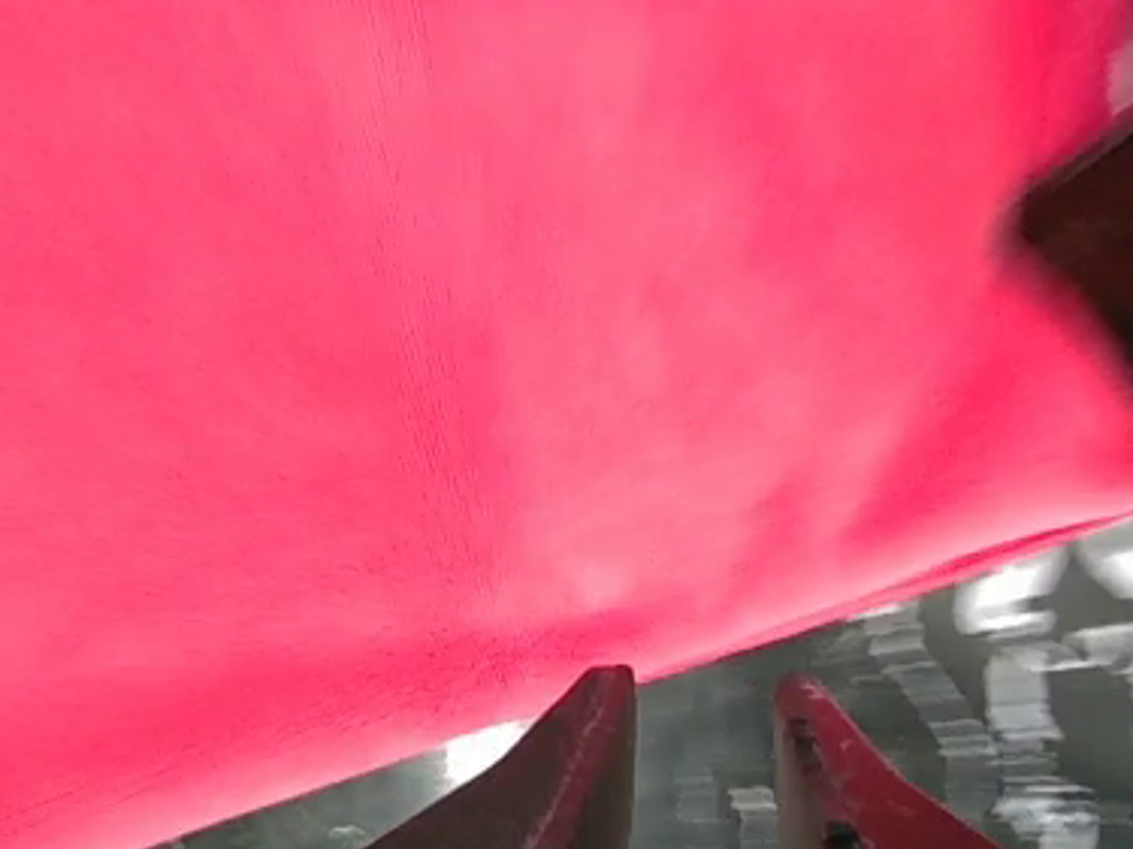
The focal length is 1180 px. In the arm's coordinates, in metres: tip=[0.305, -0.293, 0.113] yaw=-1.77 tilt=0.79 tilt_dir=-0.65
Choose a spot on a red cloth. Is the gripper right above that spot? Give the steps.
Red cloth: at (333, 312)
Spot straight below the gripper: (520, 573)
Error right in the image ≈ -0.033 m
Error up in the image ≈ 0.049 m
Image right, in the arm's axes = (cos(yaw), sin(yaw)) = (cos(-1.77), sin(-1.77)) = (-0.198, -0.980)
Image up, in the arm's axes = (-sin(yaw), cos(yaw)) = (0.980, -0.198)
Move = error right * image right + error up * image up = -0.033 * (-0.198, -0.980) + 0.049 * (0.980, -0.198) = (0.055, 0.023) m
Goal = tip + move = (0.305, -0.293) + (0.055, 0.023) = (0.360, -0.270) m
Distance to move = sqrt(0.055^2 + 0.023^2) = 0.060 m
Lined up (within 0.02 m)? 0.060 >= 0.02, so no
